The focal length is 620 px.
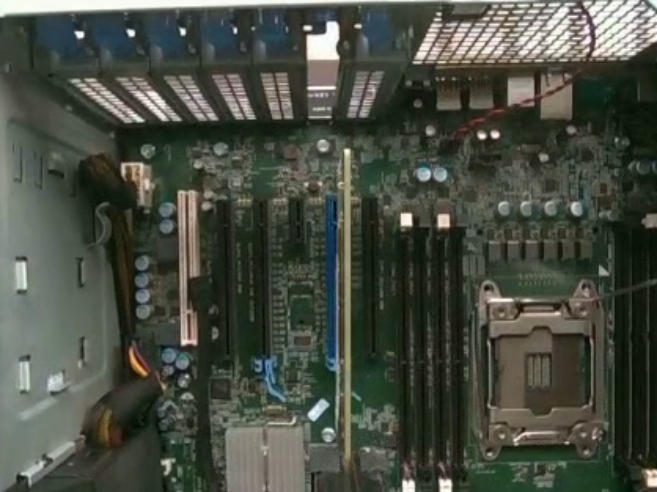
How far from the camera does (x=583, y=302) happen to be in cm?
35.3

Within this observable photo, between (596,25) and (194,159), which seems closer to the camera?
(596,25)

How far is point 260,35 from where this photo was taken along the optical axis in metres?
0.24

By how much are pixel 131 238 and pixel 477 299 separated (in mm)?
199

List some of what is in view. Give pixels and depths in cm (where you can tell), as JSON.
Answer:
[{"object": "square silver-framed CPU socket", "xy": [541, 389], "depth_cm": 35.2}, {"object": "ram", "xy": [346, 302]}, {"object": "green motherboard", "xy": [282, 365], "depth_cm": 35.3}]

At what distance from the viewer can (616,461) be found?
351 millimetres

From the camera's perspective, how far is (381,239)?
356 mm

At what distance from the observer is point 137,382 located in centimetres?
29.3

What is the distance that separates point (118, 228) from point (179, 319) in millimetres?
59

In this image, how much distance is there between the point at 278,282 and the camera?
1.162 feet

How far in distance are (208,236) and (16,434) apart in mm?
158

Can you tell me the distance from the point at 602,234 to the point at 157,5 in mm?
273

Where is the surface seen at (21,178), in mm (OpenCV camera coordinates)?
(-118, -26, 235)

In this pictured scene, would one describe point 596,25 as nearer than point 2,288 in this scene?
No

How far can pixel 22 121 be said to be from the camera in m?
0.24

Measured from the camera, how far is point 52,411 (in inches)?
10.05

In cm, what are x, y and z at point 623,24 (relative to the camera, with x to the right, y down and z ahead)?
(12.8, -9.6, 27.5)

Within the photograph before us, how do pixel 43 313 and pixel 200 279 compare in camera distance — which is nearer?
pixel 43 313
